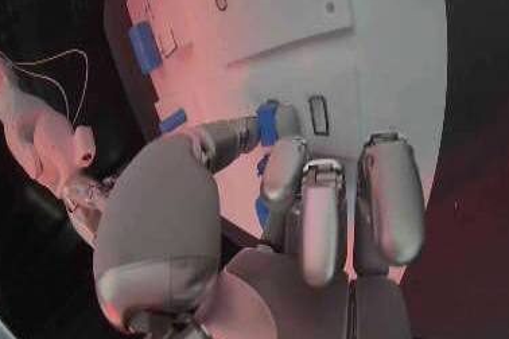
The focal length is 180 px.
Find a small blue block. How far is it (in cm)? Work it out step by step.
Position in the image: (142, 38)
Endpoints: (136, 24), (152, 68)
Size in pixels = sqrt((152 - 136)^2 + (68 - 24)^2) = 47 px
Real size: about 5.8 cm
Distance = focal length * real size / size in pixels = 180 * 5.8 / 47 = 22.2 cm
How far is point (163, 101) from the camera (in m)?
0.291
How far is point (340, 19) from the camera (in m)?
0.081
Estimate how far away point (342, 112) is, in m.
0.105
